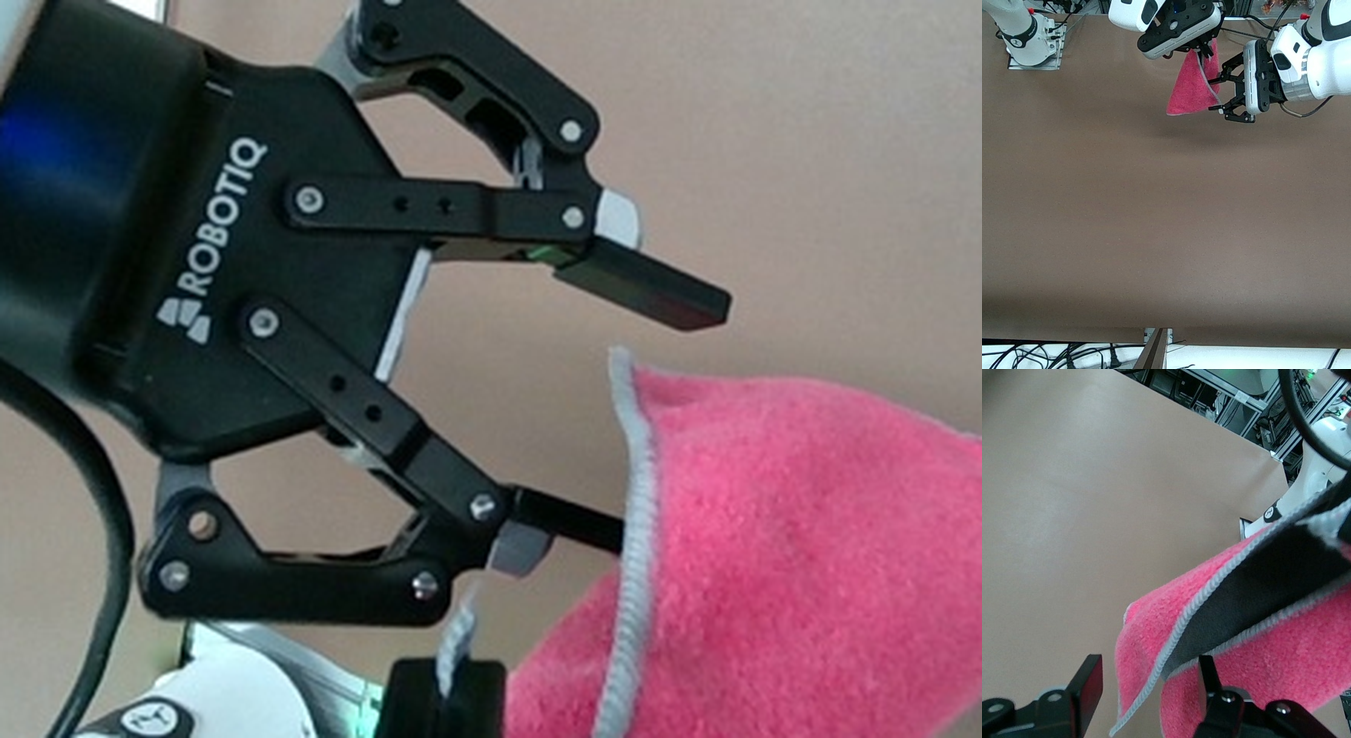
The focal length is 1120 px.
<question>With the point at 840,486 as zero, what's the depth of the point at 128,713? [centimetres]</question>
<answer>57.3 centimetres</answer>
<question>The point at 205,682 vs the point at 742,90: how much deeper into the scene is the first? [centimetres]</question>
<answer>19.8 centimetres</answer>
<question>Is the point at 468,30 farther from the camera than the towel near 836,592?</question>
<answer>Yes</answer>
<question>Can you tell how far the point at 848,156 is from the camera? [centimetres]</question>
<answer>62.4 centimetres</answer>
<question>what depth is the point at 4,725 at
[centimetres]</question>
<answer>108.7 centimetres</answer>
